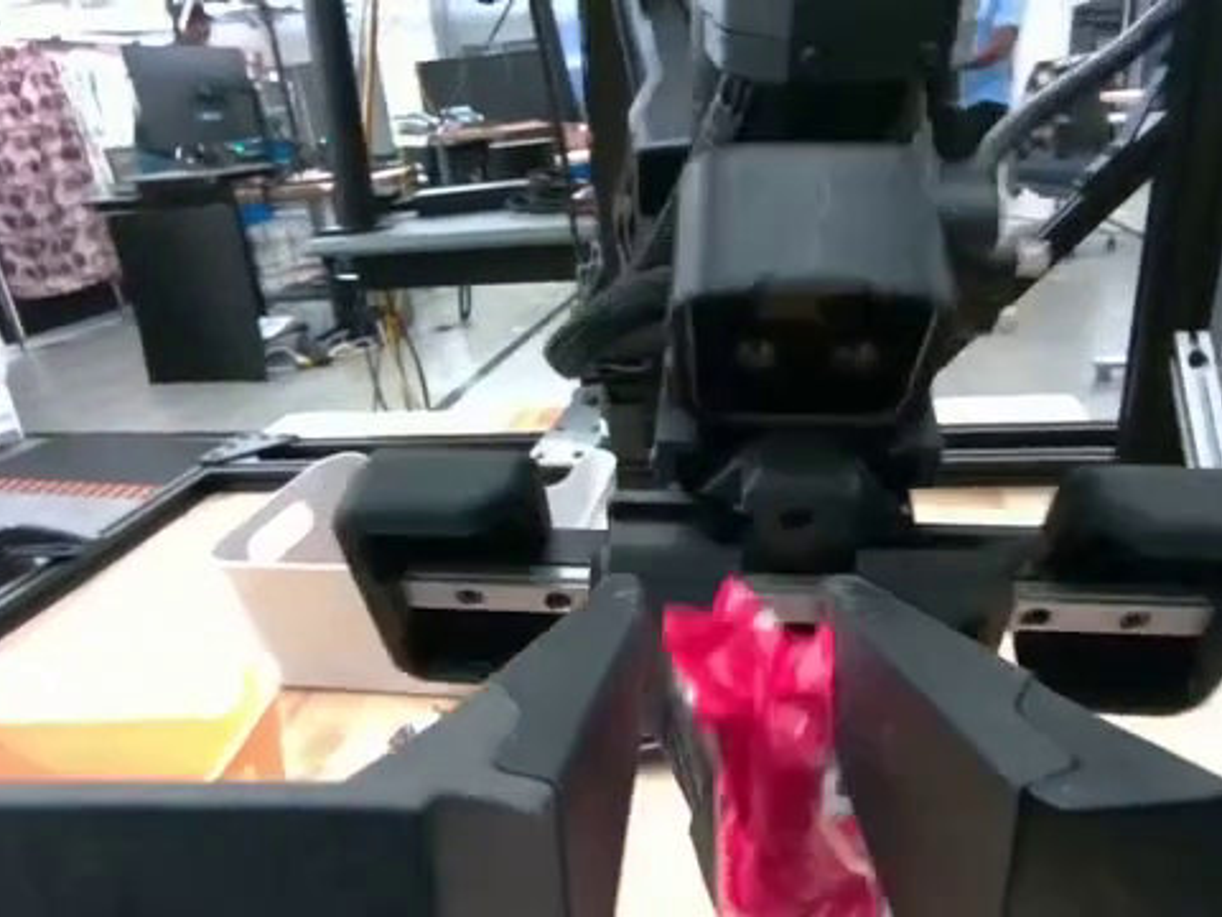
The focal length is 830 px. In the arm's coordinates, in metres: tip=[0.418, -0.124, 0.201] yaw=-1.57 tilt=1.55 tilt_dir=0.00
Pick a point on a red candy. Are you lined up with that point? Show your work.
Red candy: at (759, 739)
Where the gripper would land if lowered vertically: (735, 641)
Error right in the picture ≈ 0.002 m
Error up in the picture ≈ -0.011 m
Picture right, in the arm's axes = (cos(yaw), sin(yaw)) = (cos(-1.57), sin(-1.57)) = (0.001, -1.000)
Picture up, in the arm's axes = (-sin(yaw), cos(yaw)) = (1.000, 0.001)
Move = error right × picture right + error up × picture up = 0.002 × (0.001, -1.000) + (-0.011) × (1.000, 0.001) = (-0.011, -0.002) m
New position = tip + move = (0.418, -0.124) + (-0.011, -0.002) = (0.407, -0.126) m
Distance to move = √((-0.011)² + (-0.002)²) = 0.011 m
Lined up (within 0.02 m)? 0.011 < 0.02, so yes
